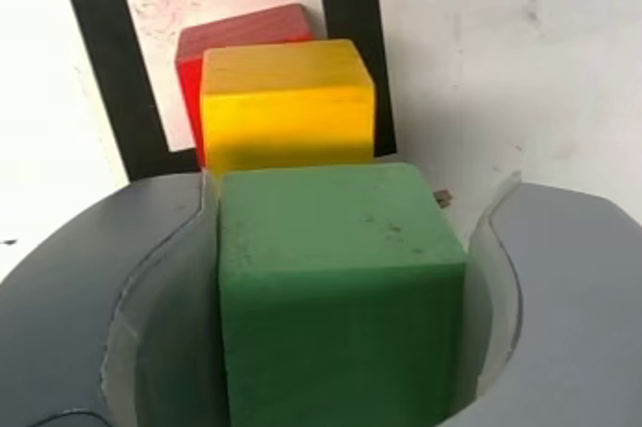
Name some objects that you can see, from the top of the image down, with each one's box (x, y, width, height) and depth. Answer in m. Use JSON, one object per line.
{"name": "red cube", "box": [176, 4, 139, 162], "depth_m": 0.216}
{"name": "yellow cube", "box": [202, 41, 174, 135], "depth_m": 0.170}

